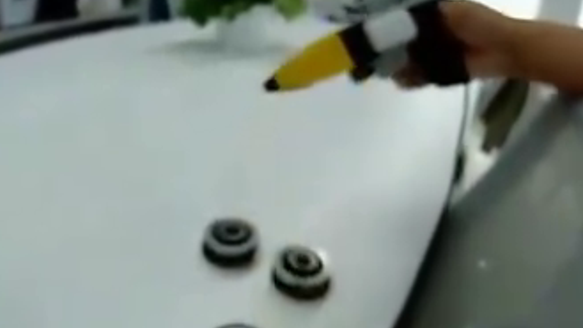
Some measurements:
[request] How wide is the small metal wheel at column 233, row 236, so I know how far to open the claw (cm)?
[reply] 4.0 cm
